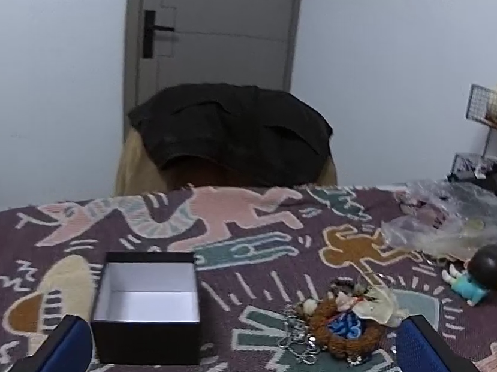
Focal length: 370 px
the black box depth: 17 inches
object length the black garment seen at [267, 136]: 19 inches
